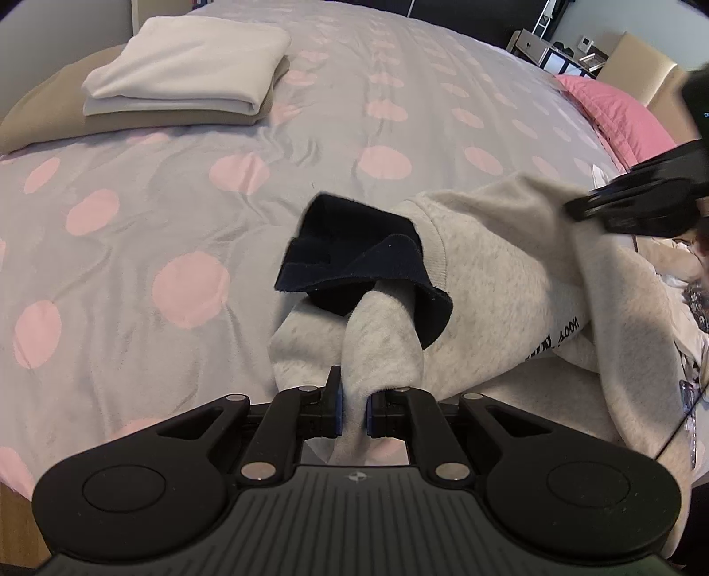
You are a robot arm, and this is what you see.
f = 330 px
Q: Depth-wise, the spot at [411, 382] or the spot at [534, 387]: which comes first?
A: the spot at [411, 382]
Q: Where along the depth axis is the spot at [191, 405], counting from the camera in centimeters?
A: 22.0 cm
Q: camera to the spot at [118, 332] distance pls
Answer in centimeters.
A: 22.9 cm
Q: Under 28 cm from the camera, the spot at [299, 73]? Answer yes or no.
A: no
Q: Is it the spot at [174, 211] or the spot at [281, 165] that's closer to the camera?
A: the spot at [174, 211]
